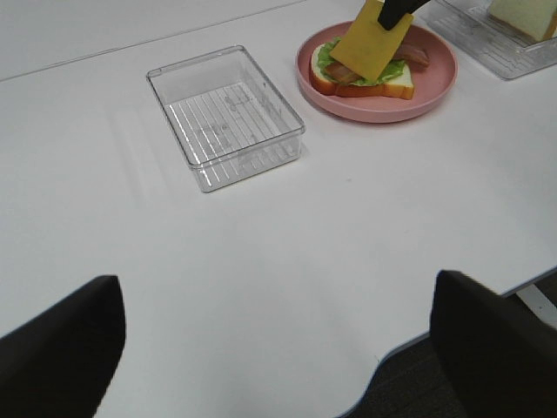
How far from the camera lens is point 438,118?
536 millimetres

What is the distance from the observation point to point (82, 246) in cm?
43.3

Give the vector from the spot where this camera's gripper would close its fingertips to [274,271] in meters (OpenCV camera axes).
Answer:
(-0.002, 0.045, 0.285)

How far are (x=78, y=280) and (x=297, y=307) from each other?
20.7cm

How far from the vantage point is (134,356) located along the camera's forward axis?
359mm

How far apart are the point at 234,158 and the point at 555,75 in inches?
17.95

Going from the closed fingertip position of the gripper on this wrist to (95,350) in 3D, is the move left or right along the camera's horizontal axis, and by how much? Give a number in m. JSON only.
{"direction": "left", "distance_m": 0.043}

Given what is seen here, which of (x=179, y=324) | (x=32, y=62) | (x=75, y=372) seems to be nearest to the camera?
(x=75, y=372)

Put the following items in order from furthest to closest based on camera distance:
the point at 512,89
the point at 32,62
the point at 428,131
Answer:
the point at 32,62
the point at 512,89
the point at 428,131

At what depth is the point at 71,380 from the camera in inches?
3.63

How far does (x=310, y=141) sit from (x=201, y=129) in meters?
0.139

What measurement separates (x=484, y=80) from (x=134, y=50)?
0.511 meters

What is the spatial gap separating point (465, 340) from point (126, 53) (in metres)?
0.669

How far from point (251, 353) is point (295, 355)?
0.036 m

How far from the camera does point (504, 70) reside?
57.7 cm

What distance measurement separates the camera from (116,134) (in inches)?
21.32

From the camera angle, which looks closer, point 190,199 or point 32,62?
point 190,199

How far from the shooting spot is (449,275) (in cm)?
11.2

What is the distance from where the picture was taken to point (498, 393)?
91mm

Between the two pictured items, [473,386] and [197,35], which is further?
[197,35]

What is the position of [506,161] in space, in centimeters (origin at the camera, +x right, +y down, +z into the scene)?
(25.7, -3.2, 48.5)

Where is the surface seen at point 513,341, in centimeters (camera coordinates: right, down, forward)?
(4.6, 3.0, 8.5)

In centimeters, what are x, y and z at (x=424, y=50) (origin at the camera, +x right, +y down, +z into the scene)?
(20.2, -19.1, 59.4)

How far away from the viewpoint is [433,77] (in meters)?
0.576

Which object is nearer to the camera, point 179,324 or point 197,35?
point 179,324

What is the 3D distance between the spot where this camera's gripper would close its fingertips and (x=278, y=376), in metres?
0.251

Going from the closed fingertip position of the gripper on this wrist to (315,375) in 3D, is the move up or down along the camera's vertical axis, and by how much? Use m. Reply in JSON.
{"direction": "down", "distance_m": 0.116}
